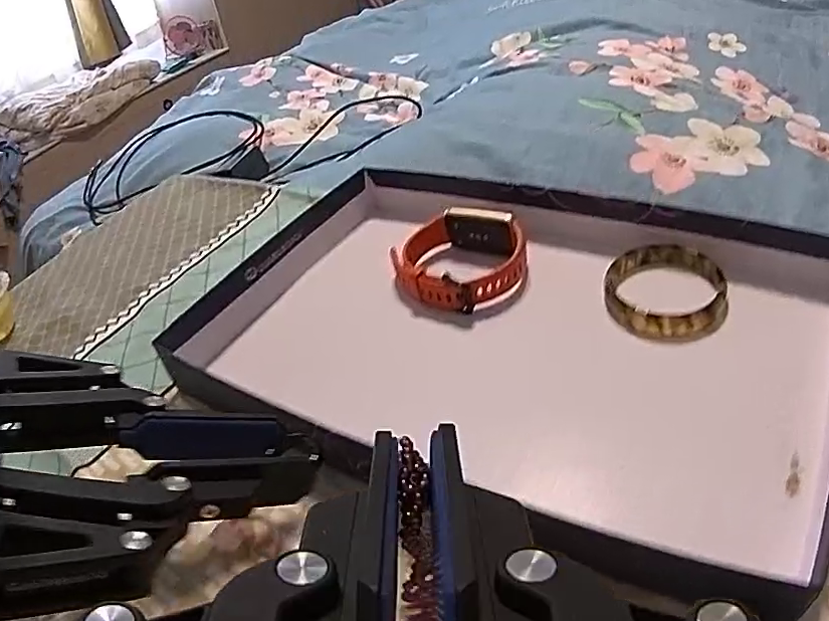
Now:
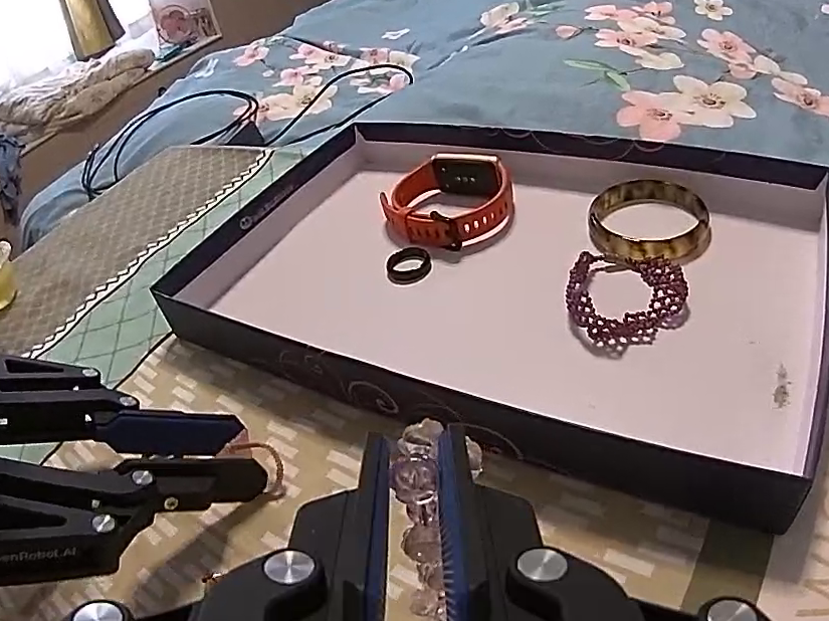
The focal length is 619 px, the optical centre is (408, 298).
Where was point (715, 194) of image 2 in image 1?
[734, 262]
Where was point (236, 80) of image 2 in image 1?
[243, 101]
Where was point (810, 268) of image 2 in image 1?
[827, 345]
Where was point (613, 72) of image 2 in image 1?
[627, 114]
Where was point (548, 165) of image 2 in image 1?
[563, 224]
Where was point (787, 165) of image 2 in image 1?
[808, 236]
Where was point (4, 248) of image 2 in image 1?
[3, 278]
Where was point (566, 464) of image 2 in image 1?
[576, 557]
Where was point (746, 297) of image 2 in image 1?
[762, 377]
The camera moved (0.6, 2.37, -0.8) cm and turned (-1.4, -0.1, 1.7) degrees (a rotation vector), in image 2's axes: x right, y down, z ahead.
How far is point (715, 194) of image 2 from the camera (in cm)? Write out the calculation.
In image 1: (734, 262)
Lens distortion: too large to triangulate
Depth by eye ≈ 29.1 cm
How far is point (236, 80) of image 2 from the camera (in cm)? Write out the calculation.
In image 1: (243, 101)
Lens distortion: too large to triangulate
Depth by eye ≈ 100.3 cm
